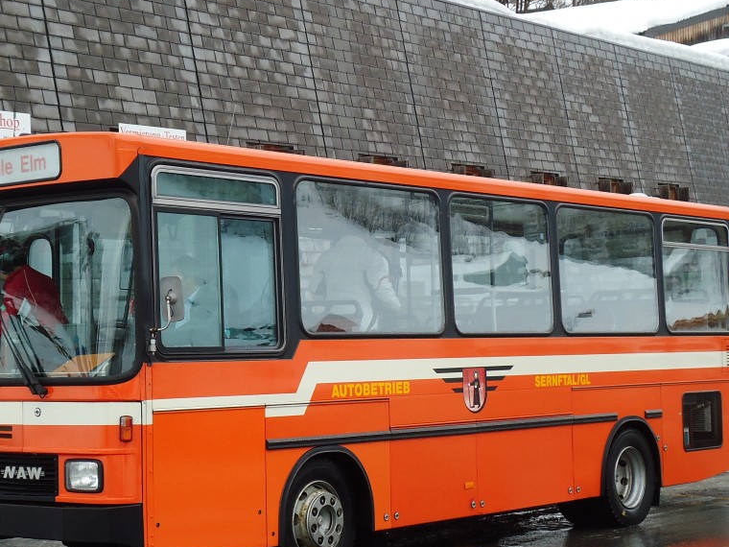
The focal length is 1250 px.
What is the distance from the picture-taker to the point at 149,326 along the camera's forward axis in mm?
7674

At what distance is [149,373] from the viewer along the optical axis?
7673mm

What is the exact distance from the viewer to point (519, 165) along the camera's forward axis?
86.9 feet

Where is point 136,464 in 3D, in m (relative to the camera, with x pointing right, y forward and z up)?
(-1.39, 7.56, -1.17)

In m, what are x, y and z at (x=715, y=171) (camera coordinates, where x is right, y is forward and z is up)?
(9.21, 33.51, 2.69)

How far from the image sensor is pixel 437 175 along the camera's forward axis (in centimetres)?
1020

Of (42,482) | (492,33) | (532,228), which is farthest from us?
(492,33)

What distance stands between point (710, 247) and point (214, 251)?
6.95 meters

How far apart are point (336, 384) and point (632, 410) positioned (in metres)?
4.22

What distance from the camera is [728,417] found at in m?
13.5

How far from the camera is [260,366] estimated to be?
8.49 metres

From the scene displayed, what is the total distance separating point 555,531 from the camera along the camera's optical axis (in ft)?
38.8

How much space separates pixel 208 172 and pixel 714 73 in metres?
28.6

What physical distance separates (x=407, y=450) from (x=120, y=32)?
34.0 ft

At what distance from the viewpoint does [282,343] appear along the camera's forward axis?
28.5ft

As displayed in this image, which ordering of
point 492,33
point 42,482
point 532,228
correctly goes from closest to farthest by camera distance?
point 42,482
point 532,228
point 492,33

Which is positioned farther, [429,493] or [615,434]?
[615,434]

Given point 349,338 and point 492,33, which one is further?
point 492,33

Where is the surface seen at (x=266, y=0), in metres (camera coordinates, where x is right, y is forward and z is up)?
(-1.63, 20.75, 4.53)

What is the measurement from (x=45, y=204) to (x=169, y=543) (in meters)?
2.30

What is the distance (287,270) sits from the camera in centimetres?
878

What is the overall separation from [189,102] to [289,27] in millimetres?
3092

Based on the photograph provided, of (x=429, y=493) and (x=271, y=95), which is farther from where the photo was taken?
(x=271, y=95)
